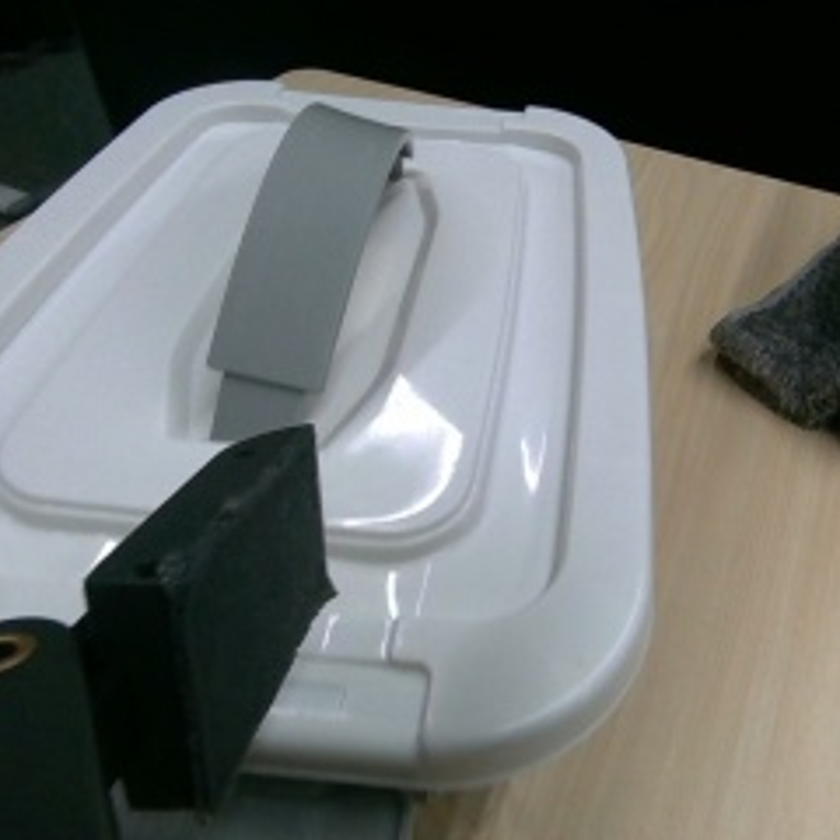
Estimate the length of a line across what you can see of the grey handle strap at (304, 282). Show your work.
True size ≈ 2.5 cm
Opposite edges: (237, 257), (348, 299)
Size in pixels = √((348 - 237)² + (299 - 257)²) = 119 px
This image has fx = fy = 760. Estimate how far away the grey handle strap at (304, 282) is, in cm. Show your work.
Distance = focal length × true size / size in pixels = 760 × 2.5 / 119 = 16.0 cm
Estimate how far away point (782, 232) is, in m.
0.496
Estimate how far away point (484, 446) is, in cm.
16.5
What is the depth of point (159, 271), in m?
0.201
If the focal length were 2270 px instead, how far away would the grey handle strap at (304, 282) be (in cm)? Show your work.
Distance = focal length × true size / size in pixels = 2270 × 2.5 / 119 = 47.7 cm
